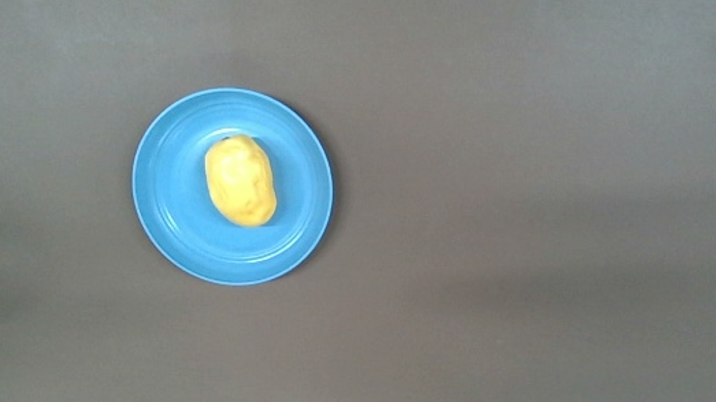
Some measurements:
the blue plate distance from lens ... 56 centimeters
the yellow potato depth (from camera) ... 49 centimeters
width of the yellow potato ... 6 centimeters
